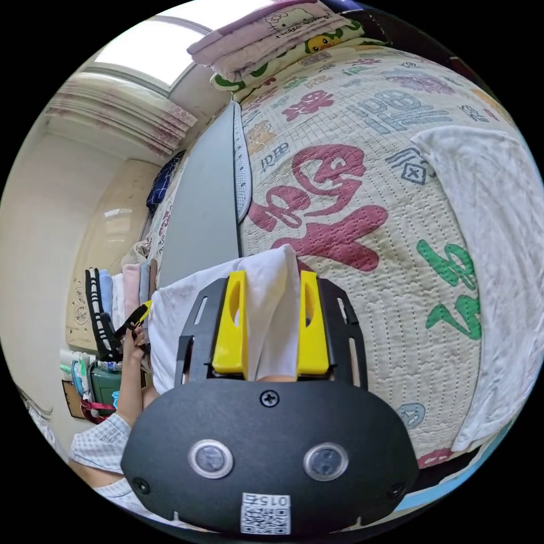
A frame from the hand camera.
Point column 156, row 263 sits 0.772m from the camera.
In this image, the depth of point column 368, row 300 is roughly 0.156m.
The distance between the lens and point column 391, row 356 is 0.124m.
